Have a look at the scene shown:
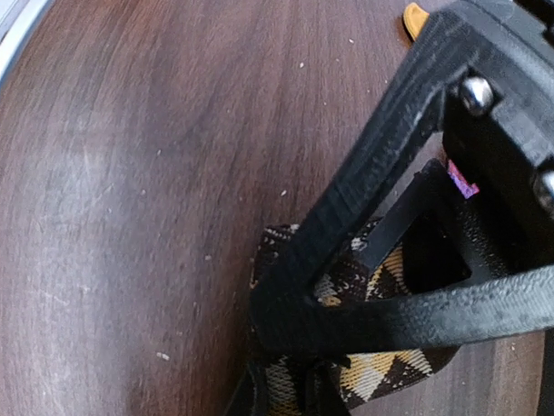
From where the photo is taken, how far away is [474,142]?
0.161ft

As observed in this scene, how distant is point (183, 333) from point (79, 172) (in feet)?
0.22

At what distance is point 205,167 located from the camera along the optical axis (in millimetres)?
113

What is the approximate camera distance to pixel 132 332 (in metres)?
0.09

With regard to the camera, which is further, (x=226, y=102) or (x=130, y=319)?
(x=226, y=102)

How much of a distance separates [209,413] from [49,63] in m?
0.15

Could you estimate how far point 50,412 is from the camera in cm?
6.9

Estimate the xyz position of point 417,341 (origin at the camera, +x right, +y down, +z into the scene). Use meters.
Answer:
(0.024, 0.023, 0.046)

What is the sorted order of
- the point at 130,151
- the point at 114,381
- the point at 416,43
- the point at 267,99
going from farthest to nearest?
the point at 267,99
the point at 130,151
the point at 114,381
the point at 416,43

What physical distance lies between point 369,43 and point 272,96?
0.09 m

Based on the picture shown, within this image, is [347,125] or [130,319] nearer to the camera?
[130,319]

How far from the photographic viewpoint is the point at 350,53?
0.529ft

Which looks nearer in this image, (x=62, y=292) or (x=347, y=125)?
(x=62, y=292)

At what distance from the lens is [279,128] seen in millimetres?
129

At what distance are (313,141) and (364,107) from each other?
1.68 inches

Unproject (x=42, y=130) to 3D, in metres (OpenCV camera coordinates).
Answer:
(-0.089, -0.029, 0.090)

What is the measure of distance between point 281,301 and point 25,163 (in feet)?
0.33

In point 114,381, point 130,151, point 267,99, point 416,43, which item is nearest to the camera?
point 416,43

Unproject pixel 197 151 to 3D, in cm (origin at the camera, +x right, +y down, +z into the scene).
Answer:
(-3.0, -2.1, 11.3)

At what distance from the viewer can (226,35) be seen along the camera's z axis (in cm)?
13.1

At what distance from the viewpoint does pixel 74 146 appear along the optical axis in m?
0.09

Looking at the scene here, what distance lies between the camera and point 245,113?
125mm

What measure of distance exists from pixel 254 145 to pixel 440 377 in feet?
0.50
